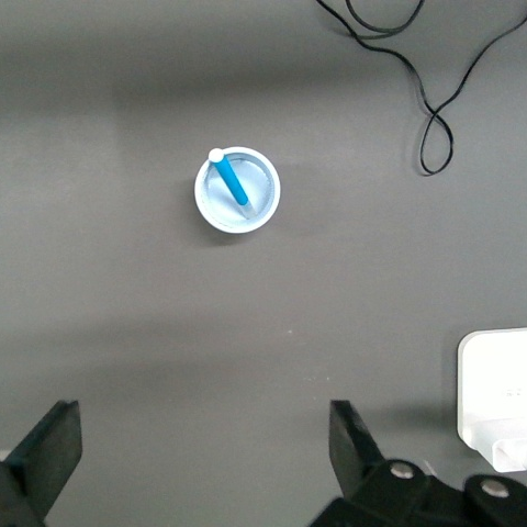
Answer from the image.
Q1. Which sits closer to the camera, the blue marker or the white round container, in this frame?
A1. The blue marker.

